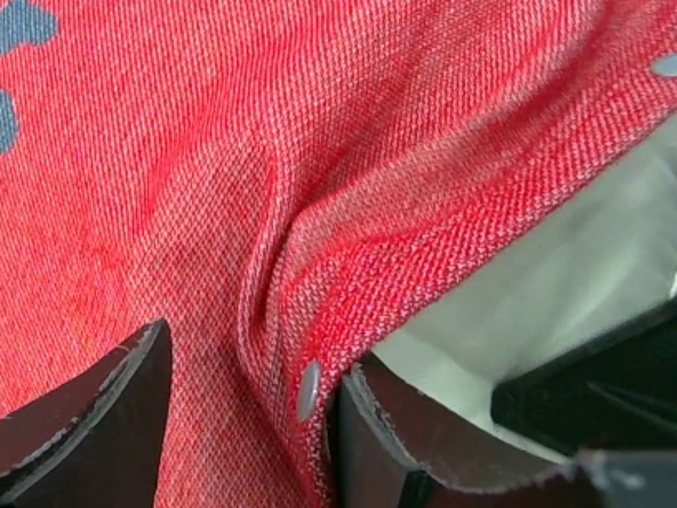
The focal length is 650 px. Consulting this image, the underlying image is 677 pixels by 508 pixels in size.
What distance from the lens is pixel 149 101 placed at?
18.8 cm

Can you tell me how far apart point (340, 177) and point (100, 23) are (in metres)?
0.097

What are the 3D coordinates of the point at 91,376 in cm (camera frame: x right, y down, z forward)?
(-4.1, 2.0, 10.4)

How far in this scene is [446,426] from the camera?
0.088 meters

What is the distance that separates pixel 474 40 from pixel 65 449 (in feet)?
0.480

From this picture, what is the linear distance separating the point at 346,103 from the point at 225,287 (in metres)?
0.057

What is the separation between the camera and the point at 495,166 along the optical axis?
0.162 m

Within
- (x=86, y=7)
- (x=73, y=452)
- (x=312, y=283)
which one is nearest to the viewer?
(x=73, y=452)

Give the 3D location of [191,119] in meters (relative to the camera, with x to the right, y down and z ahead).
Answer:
(-0.042, -0.038, 0.181)

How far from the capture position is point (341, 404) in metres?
0.110

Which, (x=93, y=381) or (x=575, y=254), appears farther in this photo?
(x=575, y=254)

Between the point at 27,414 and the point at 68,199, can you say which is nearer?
the point at 27,414

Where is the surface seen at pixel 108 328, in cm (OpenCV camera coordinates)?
(-6.4, 2.1, 17.4)

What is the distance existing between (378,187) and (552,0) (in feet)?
0.220

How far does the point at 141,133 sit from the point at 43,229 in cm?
4.3

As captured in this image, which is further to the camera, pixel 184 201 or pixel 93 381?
pixel 184 201

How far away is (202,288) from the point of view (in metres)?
0.170

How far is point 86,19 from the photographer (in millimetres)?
202

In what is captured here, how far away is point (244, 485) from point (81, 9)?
0.511 ft

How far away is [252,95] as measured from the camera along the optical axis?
176mm

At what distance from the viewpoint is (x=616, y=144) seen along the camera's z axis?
0.144m

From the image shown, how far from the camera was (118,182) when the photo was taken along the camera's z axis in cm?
18.4

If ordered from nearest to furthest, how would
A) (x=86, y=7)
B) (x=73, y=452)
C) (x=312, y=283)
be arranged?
(x=73, y=452)
(x=312, y=283)
(x=86, y=7)
